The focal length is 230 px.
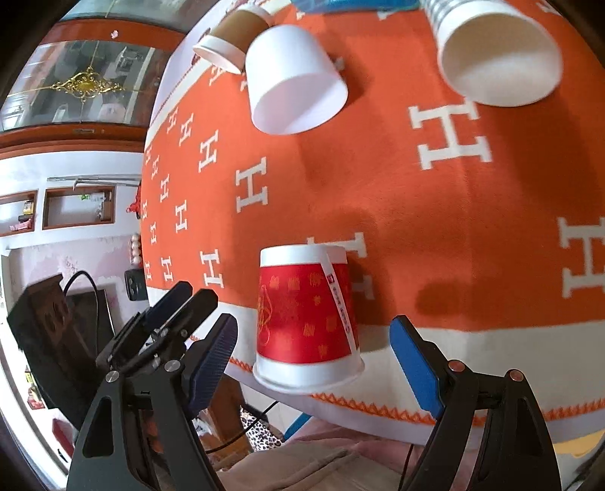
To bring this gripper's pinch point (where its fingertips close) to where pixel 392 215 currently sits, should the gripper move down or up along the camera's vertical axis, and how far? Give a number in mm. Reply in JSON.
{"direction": "up", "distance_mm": 64}

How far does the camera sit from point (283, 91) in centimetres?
11.6

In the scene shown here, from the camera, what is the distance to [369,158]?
0.467ft

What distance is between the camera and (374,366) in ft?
0.503

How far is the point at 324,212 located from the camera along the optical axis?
167 mm

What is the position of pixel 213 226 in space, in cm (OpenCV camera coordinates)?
(-11.6, -3.8, 25.8)

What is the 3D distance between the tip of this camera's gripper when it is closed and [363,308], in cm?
4.4

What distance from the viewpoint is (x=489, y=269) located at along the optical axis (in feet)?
0.343

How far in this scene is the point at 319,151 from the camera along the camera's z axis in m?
0.164

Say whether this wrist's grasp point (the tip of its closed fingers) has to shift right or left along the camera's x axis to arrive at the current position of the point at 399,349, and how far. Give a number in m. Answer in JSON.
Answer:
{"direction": "right", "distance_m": 0.042}

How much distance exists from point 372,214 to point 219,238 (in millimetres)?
179

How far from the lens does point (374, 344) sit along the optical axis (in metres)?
0.153

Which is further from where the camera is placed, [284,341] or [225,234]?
[225,234]

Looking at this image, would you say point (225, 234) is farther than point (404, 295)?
Yes

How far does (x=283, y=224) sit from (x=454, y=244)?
132 millimetres

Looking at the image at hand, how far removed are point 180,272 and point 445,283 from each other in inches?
14.23

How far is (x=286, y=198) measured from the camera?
187 millimetres

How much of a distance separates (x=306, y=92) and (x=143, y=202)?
0.570 metres

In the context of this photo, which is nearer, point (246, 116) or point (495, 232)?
point (495, 232)

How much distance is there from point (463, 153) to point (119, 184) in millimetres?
1799

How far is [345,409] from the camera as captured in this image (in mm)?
171

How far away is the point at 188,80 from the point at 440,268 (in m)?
0.524

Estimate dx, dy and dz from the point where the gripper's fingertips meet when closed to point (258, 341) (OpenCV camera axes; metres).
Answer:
(-0.032, 0.012, -0.001)

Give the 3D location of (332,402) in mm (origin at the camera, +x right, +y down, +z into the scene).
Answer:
(19, 129, 179)

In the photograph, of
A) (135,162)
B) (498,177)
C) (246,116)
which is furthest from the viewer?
(135,162)

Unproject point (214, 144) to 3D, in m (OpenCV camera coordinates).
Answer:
(-0.121, -0.144, 0.249)

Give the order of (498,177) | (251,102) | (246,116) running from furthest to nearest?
1. (246,116)
2. (251,102)
3. (498,177)
